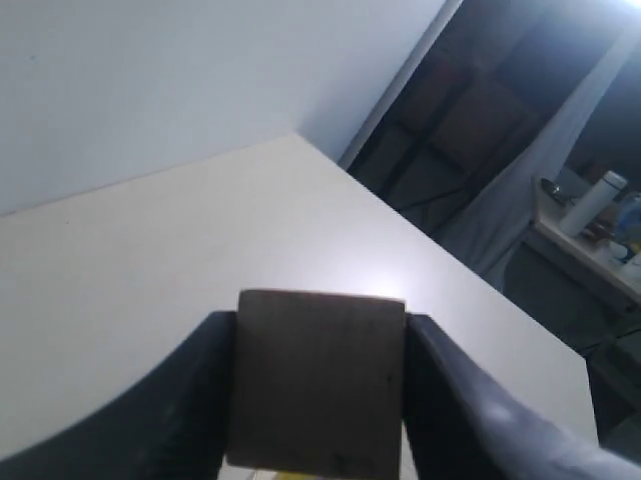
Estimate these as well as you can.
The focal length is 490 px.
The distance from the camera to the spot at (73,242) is 0.48 m.
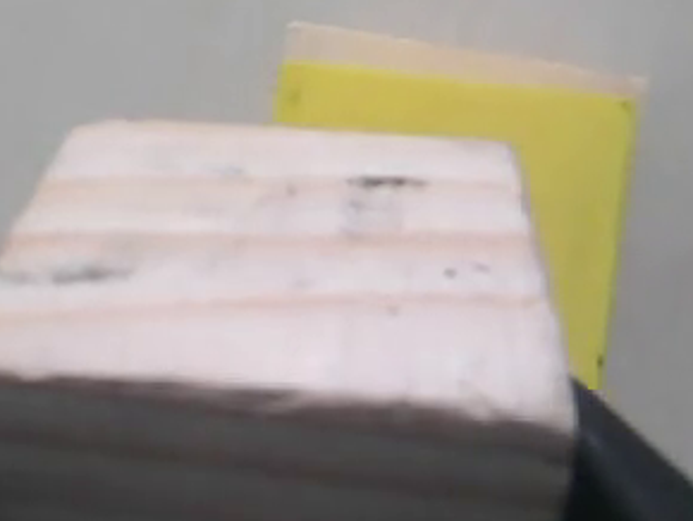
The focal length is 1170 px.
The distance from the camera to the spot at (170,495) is 0.09 m.
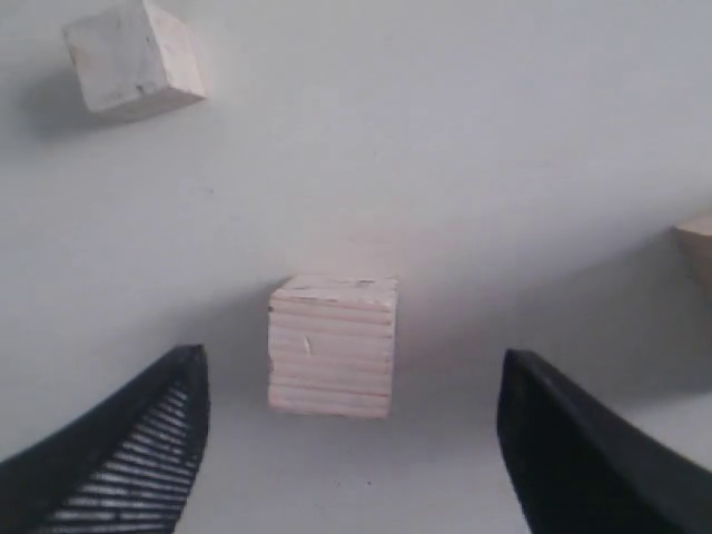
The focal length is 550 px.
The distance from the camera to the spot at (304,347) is 0.22 m.
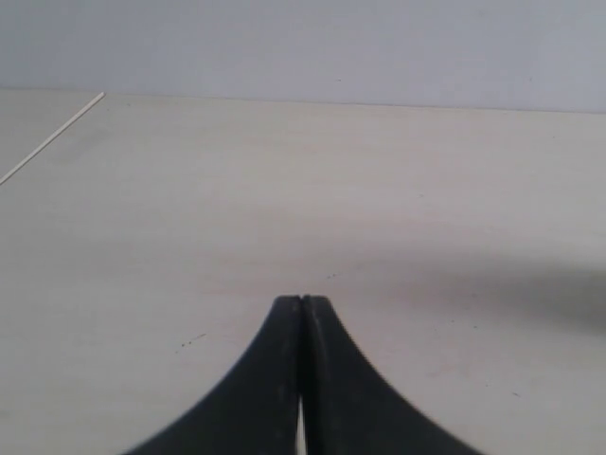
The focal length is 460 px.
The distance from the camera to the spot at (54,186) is 0.50 m.
